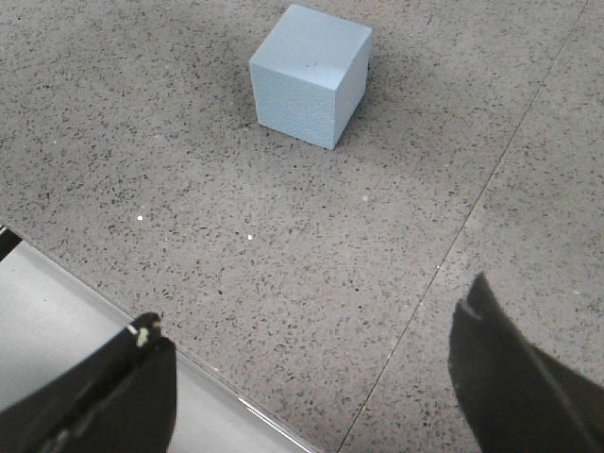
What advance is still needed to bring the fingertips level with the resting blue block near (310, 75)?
19 cm
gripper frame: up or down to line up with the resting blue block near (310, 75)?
up
